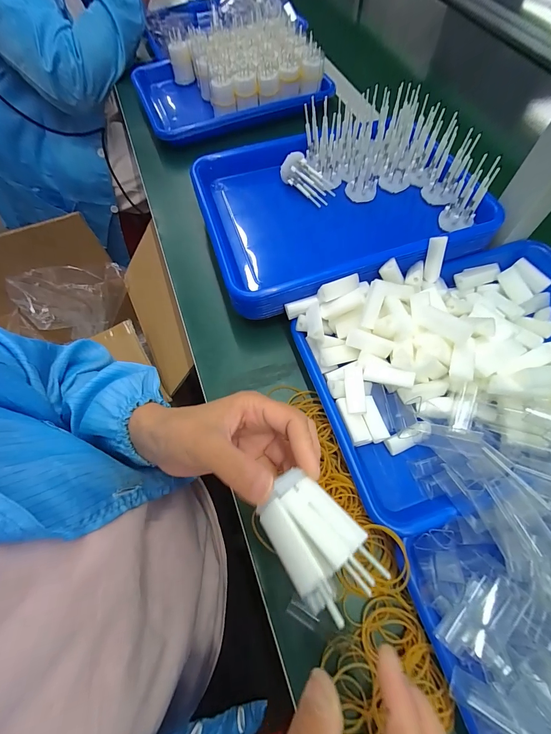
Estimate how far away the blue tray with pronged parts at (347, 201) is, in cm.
38.9
